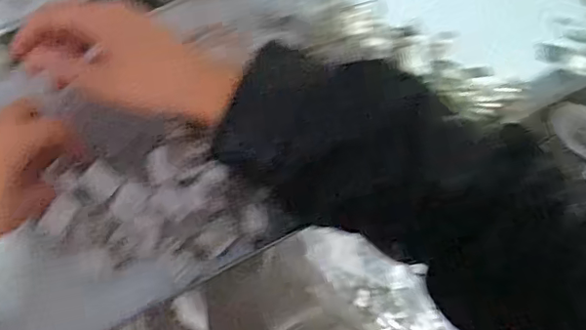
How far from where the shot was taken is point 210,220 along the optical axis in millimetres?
380

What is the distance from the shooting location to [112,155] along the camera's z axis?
38.0 cm

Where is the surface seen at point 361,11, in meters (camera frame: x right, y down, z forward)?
(0.050, -0.123, 0.448)

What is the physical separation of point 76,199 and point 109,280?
6.0cm

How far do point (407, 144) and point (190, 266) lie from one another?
171 millimetres

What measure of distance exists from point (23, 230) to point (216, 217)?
134 millimetres

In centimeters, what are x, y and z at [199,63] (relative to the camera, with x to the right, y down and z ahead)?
(-7.1, -7.4, 39.6)

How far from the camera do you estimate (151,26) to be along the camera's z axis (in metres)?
0.407

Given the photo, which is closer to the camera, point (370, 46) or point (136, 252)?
point (136, 252)

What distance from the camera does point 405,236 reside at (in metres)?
0.419

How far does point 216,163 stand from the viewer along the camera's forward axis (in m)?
0.380

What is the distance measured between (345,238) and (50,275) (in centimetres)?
20.5

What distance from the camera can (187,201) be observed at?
37.8 cm

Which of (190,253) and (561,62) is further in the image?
(561,62)

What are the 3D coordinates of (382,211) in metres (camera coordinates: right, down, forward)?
(0.060, 0.032, 0.428)

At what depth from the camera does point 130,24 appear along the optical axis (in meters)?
0.401

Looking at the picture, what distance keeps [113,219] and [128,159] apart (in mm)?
43

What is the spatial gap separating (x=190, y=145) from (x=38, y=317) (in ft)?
0.505

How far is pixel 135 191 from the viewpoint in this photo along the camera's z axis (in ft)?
1.258

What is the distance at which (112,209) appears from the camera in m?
0.379
